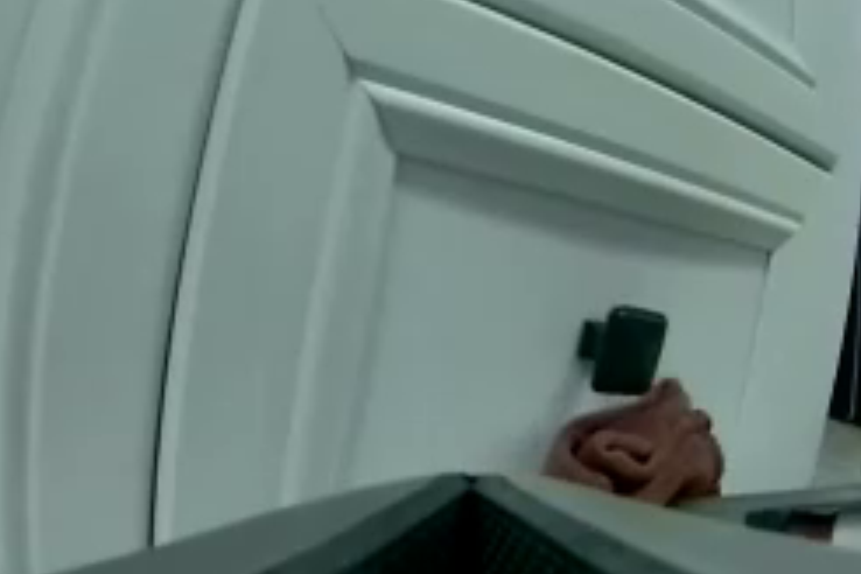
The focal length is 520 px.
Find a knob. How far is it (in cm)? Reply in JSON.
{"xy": [621, 351], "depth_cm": 17.2}
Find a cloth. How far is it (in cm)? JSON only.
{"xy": [642, 442], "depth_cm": 16.6}
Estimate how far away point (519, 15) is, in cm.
16.4
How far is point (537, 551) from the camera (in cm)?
8.4
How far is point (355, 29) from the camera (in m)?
0.138
